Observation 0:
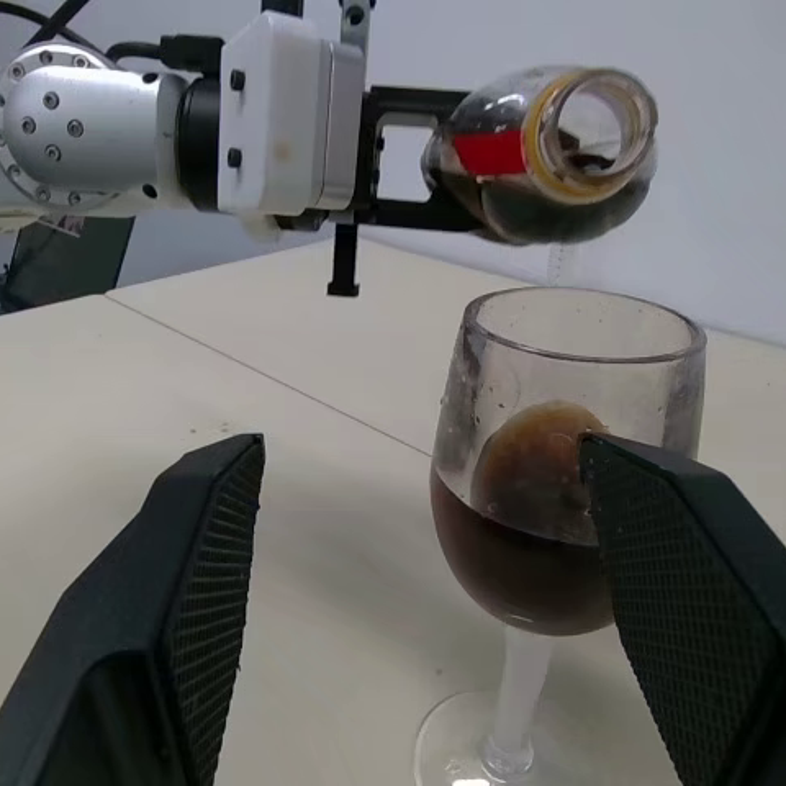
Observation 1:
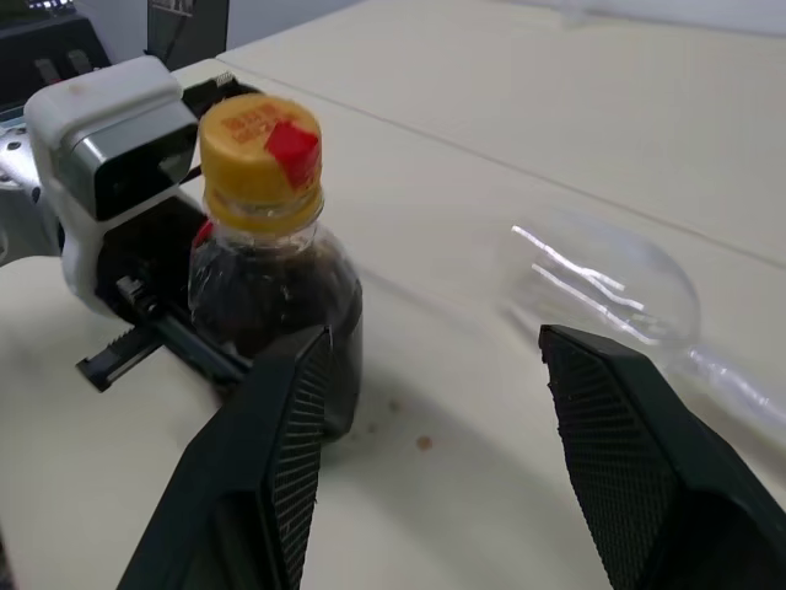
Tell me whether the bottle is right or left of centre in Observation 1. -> left
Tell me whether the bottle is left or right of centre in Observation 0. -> right
